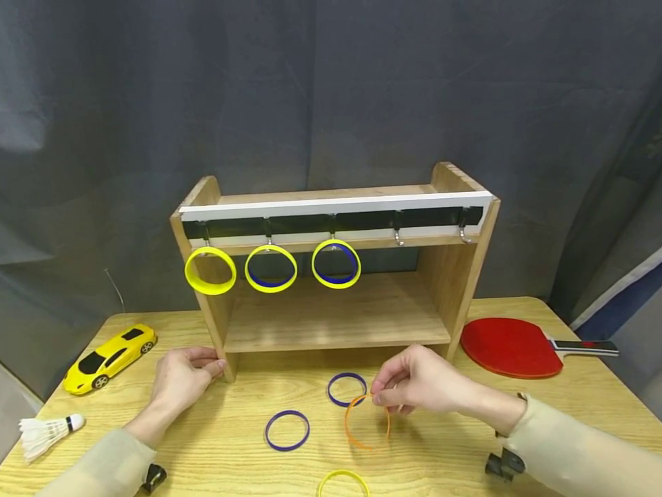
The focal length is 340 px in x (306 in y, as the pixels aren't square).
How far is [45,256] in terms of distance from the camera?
0.532 meters

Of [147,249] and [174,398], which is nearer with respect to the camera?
[174,398]

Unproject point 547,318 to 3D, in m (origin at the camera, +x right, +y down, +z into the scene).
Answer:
(0.434, 0.157, 0.719)

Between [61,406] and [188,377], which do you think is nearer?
[188,377]

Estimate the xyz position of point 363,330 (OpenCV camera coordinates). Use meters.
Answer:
(0.053, 0.151, 0.572)

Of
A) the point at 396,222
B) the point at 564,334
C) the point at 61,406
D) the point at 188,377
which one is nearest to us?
the point at 396,222

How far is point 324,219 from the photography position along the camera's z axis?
40.7 cm

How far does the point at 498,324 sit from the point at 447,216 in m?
0.376

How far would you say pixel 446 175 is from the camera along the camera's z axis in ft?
1.716

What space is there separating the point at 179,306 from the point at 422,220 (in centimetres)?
61.5

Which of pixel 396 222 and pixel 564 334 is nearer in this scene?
pixel 396 222

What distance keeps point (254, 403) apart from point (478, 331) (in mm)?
444

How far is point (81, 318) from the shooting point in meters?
0.675

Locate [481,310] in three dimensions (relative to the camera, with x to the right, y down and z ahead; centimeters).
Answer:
(31.8, 14.7, 74.6)

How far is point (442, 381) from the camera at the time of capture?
0.409 metres

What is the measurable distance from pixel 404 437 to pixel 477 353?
222 millimetres

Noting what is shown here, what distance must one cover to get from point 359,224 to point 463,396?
247 mm

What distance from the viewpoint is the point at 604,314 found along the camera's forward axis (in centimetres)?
68.2

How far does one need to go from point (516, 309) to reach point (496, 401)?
42.5 centimetres

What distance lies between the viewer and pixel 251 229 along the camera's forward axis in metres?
0.414

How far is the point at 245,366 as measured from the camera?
0.633 m

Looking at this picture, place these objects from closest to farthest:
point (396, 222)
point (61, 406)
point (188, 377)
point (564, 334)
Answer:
point (396, 222)
point (188, 377)
point (61, 406)
point (564, 334)

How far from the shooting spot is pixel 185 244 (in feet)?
1.372
